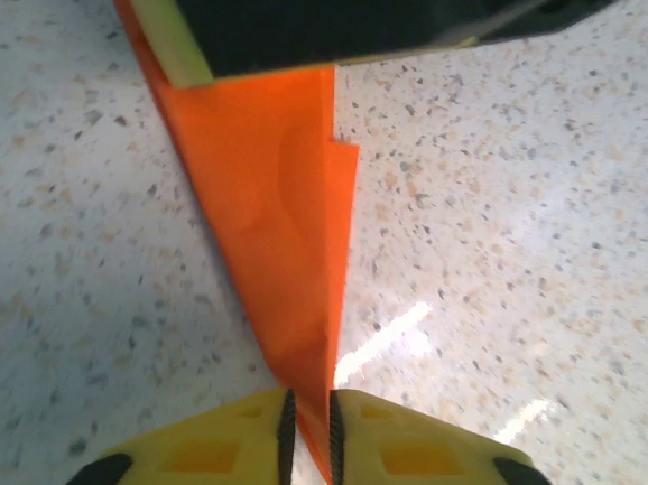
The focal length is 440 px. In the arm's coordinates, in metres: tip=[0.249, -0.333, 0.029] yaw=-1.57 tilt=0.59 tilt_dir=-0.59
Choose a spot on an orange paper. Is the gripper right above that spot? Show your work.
Orange paper: pixel (269, 175)
Where the gripper would land: (289, 388)
Offset right in the picture ~ -0.005 m
Offset up in the picture ~ 0.052 m
Picture right, in the arm's axes = (cos(yaw), sin(yaw)) = (cos(-1.57), sin(-1.57)) = (0.001, -1.000)
Picture up, in the arm's axes = (-sin(yaw), cos(yaw)) = (1.000, 0.001)
Move = offset right * picture right + offset up * picture up = -0.005 * (0.001, -1.000) + 0.052 * (1.000, 0.001) = (0.052, 0.005) m
New position = tip + move = (0.249, -0.333) + (0.052, 0.005) = (0.301, -0.328) m
Distance to move = sqrt(0.052**2 + 0.005**2) = 0.052 m
Lined up (within 0.02 m)? 0.052 >= 0.02, so no
